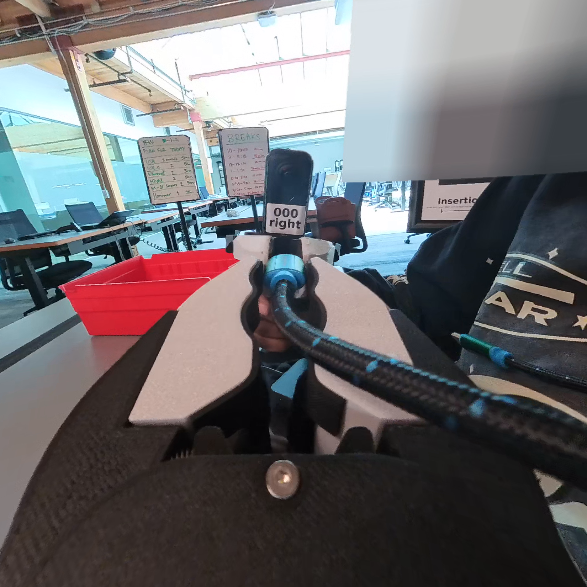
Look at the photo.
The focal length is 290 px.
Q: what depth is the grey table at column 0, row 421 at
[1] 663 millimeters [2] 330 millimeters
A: 2
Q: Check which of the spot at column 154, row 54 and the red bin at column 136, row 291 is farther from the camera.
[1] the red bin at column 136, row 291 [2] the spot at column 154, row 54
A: 2
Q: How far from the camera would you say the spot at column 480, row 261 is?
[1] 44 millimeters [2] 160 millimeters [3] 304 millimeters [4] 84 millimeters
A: 3
